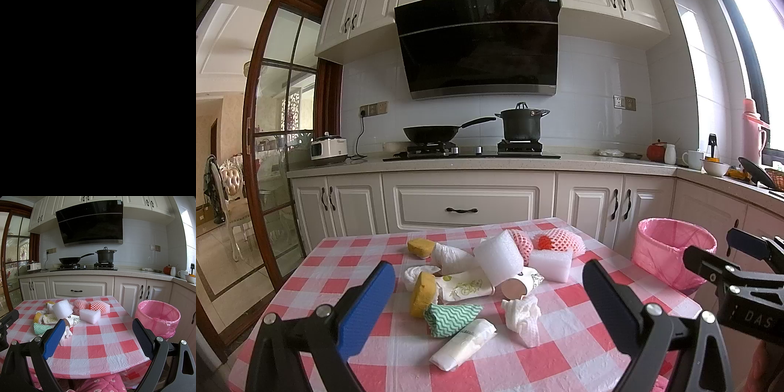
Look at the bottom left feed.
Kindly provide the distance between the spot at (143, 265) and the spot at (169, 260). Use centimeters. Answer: ~45.4 cm
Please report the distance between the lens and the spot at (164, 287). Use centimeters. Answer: ~71.6 cm
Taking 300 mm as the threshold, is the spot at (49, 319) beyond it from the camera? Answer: yes
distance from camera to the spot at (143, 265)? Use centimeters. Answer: ~121.2 cm
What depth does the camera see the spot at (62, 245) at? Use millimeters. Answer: ~1384 mm
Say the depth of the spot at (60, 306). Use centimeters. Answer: ~34.8 cm
